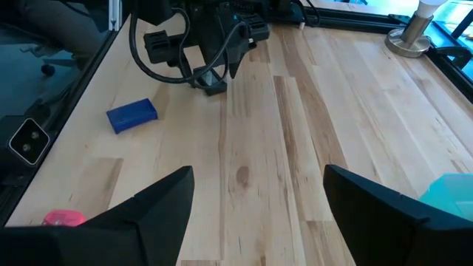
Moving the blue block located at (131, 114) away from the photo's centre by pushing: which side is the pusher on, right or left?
Right
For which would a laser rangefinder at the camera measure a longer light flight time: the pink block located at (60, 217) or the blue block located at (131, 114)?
The blue block
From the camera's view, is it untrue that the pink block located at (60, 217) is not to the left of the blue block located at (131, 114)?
Yes
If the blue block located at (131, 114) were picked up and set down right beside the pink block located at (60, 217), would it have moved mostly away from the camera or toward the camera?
Toward the camera
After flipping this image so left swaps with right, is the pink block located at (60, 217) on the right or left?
Right
